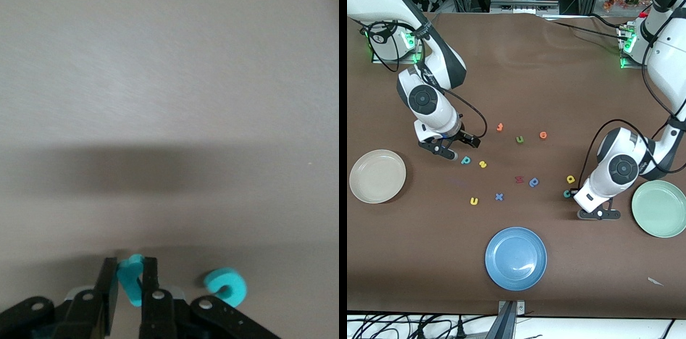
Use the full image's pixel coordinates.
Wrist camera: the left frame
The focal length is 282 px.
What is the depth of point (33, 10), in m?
0.15
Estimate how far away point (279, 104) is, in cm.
16.5
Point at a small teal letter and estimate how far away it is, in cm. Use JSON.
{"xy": [130, 285], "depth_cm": 15.6}
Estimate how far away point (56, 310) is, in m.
0.12
